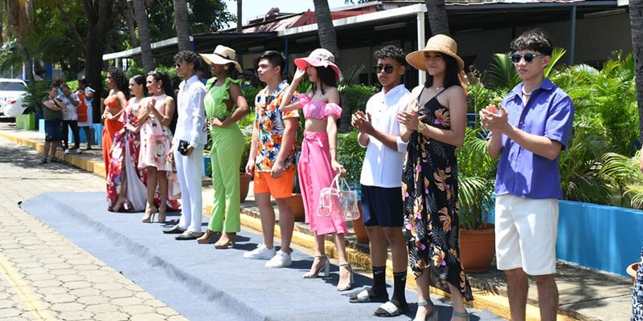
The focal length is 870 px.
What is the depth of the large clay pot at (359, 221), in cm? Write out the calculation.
Endpoints: (357, 202), (367, 244)
Actual size ~ 41.7 cm
Size in the image = sqrt((367 - 357)**2 + (244 - 202)**2) = 43 px
Depth = focal length * actual size / size in the image = 870 * 41.7 / 43 = 843.7 cm
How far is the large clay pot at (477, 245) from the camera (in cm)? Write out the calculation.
Endpoints: (477, 229), (477, 272)
Actual size ~ 35.0 cm
Size in the image = 272 - 229 = 43 px
Depth = focal length * actual size / size in the image = 870 * 35.0 / 43 = 708.1 cm
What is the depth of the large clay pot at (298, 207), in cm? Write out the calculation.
Endpoints: (295, 193), (300, 221)
Actual size ~ 33.3 cm
Size in the image = sqrt((300 - 295)**2 + (221 - 193)**2) = 28 px
Depth = focal length * actual size / size in the image = 870 * 33.3 / 28 = 1034.7 cm
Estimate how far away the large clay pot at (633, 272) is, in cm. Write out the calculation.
Endpoints: (635, 262), (631, 282)
Actual size ~ 10.5 cm
Size in the image = sqrt((635 - 631)**2 + (282 - 262)**2) = 20 px
Depth = focal length * actual size / size in the image = 870 * 10.5 / 20 = 456.8 cm
